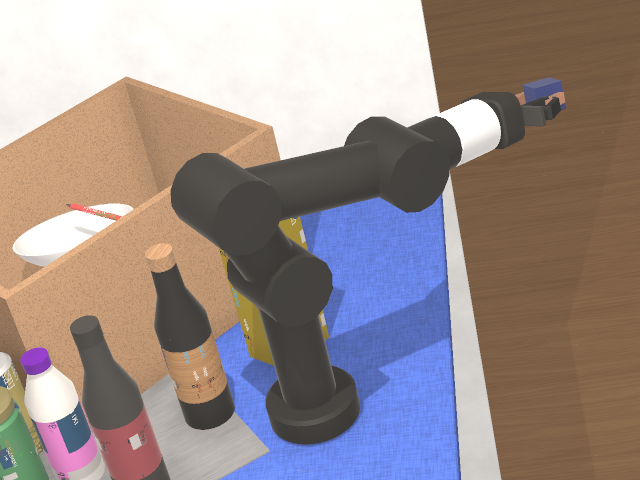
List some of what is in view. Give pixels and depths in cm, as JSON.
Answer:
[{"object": "pen", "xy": [94, 211], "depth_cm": 170.9}]

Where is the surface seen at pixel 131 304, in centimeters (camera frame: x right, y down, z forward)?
(-22.0, 7.5, 158.8)

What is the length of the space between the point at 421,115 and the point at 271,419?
62.3 centimetres

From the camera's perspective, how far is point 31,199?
5.899 ft

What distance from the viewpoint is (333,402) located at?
1506 mm

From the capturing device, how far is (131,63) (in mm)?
1941

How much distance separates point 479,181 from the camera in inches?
135.57

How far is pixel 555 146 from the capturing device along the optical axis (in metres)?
3.510

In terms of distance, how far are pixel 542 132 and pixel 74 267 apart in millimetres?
2258

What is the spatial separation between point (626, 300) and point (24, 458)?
1.760m

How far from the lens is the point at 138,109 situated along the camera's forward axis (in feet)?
6.106

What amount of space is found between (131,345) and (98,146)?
1.176ft

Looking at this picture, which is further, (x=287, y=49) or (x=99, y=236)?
(x=287, y=49)

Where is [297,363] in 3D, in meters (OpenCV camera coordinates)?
(-0.024, 0.133, 1.467)

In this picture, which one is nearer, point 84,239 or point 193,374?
point 193,374

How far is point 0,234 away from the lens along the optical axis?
5.839ft

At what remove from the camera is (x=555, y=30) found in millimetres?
4044

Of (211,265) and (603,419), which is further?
(603,419)
